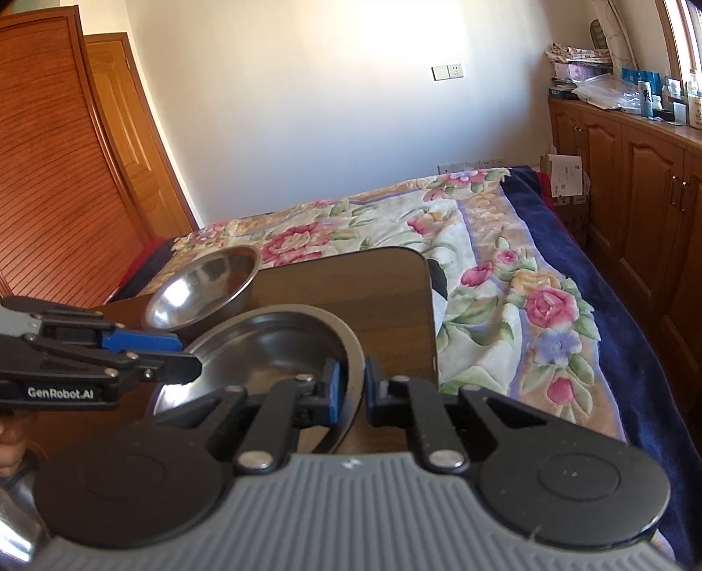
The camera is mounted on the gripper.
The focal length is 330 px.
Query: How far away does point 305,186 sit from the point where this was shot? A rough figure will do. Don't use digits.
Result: Two thousand twenty-one millimetres
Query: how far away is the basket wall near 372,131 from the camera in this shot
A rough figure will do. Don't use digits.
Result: No basket wall visible
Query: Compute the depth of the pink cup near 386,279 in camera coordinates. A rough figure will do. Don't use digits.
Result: No pink cup visible
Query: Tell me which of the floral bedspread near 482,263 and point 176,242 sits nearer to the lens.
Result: The floral bedspread near 482,263
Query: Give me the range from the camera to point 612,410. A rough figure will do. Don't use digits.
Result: Three hundred thirty millimetres
